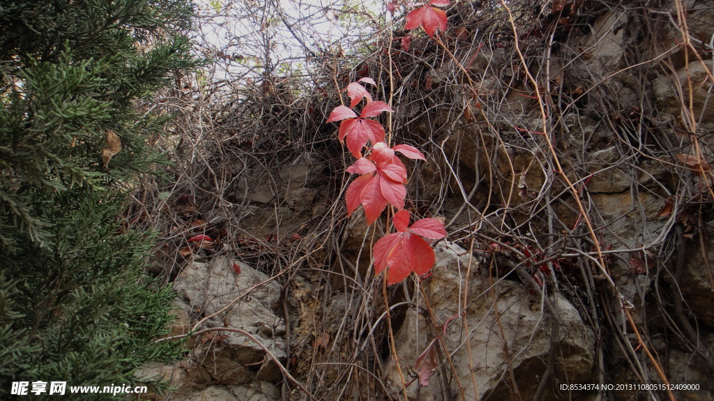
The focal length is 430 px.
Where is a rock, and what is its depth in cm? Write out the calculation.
Location: (236, 314)
Opposite edges: (215, 257), (250, 380)
Span in the image = sqrt((250 - 215)^2 + (380 - 257)^2) = 128 px
True span: about 27.3 cm
Distance = focal length * true span / span in the image = 430 * 27.3 / 128 = 91.7 cm
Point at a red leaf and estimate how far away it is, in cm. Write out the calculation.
Location: (426, 363)
Opposite edges: (421, 384), (434, 339)
Span in the image = sqrt((434 - 421)^2 + (384 - 339)^2) = 47 px
True span: about 7.0 cm
Distance = focal length * true span / span in the image = 430 * 7.0 / 47 = 64.0 cm
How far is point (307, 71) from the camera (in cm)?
123.5
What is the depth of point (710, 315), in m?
0.677
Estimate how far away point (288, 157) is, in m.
1.210
